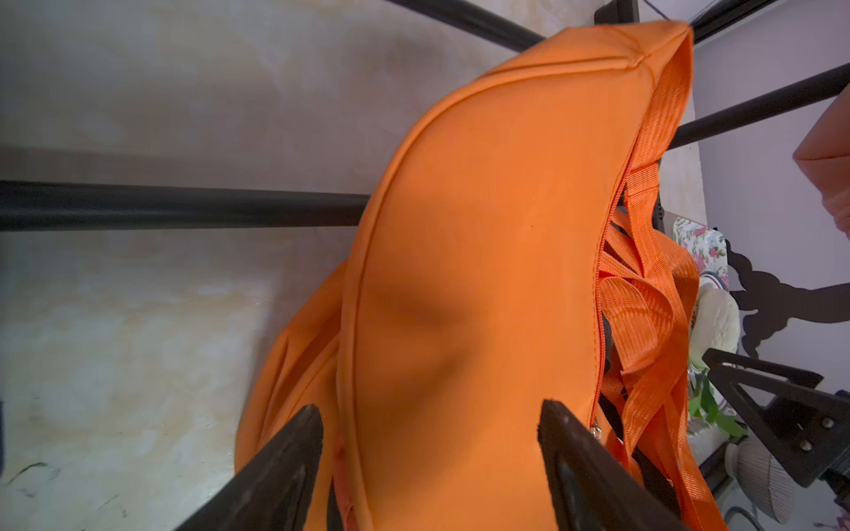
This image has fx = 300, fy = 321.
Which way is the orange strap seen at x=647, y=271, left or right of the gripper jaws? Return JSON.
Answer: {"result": "right"}
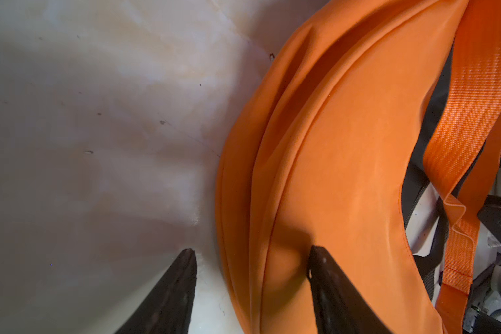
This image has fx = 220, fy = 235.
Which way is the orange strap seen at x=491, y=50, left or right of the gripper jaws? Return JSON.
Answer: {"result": "right"}
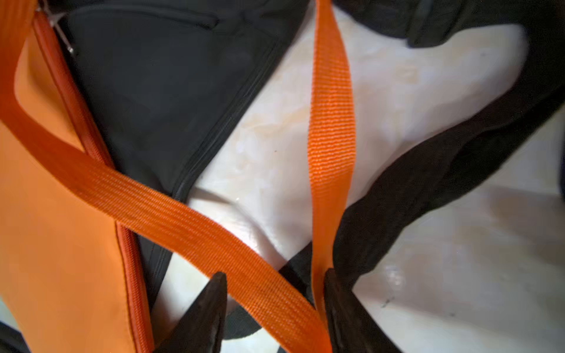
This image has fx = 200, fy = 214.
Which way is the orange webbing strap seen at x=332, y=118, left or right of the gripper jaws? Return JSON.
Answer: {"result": "right"}
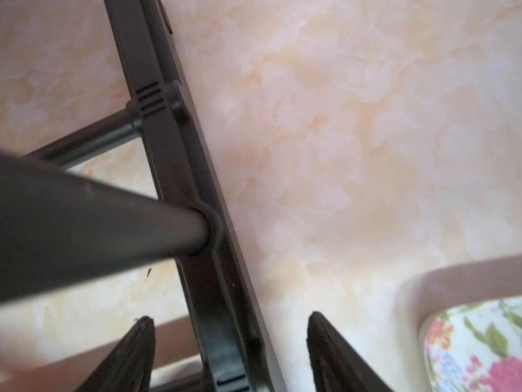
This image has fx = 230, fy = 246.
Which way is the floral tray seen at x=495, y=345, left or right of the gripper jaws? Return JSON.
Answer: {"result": "right"}
